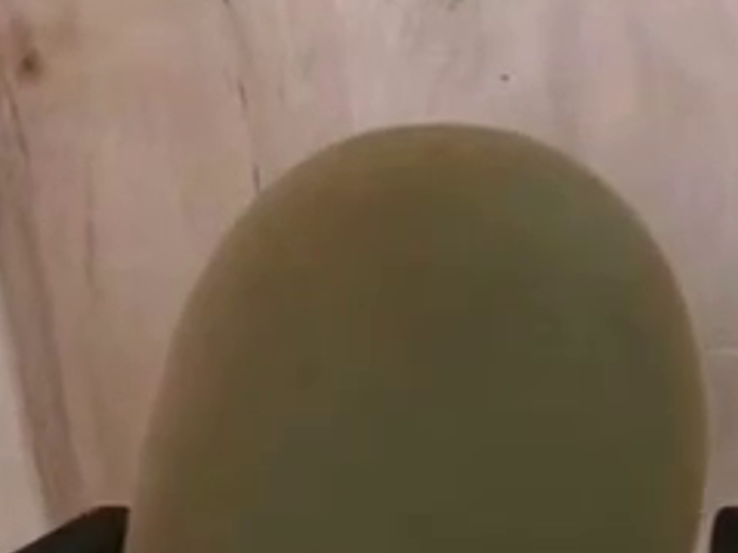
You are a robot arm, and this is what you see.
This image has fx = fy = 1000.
What's the depth to the surface at <199, 118>?
a) 5.4 cm b) 11.7 cm c) 56.1 cm d) 25.6 cm
b
What's the camera depth reading for the surface at <276, 363>?
a) 5.8 cm b) 8.3 cm
b
The olive-brown oval fruit at <409, 517> — depth?
a) 34.3 cm b) 8.2 cm c) 16.7 cm d) 70.4 cm
b
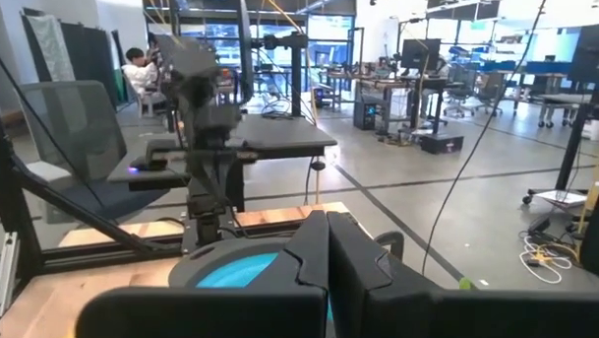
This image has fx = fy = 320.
What's the depth to the bowl at <234, 270>?
a) 66.4 cm b) 35.4 cm
b
What's the camera depth reading for the surface at <399, 181>?
a) 166.3 cm b) 336.7 cm c) 40.6 cm d) 82.2 cm
b
The surface at <573, 221> — depth?
a) 134.5 cm b) 241.1 cm
b
